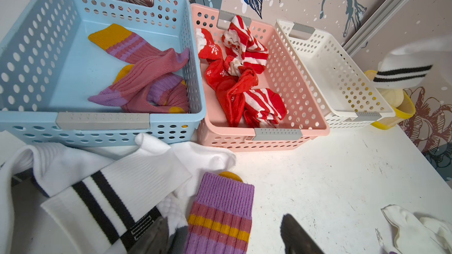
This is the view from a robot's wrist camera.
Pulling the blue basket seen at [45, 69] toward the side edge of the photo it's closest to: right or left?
Left
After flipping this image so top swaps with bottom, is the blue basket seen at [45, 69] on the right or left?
Left
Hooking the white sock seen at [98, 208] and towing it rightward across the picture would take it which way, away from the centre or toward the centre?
Toward the centre
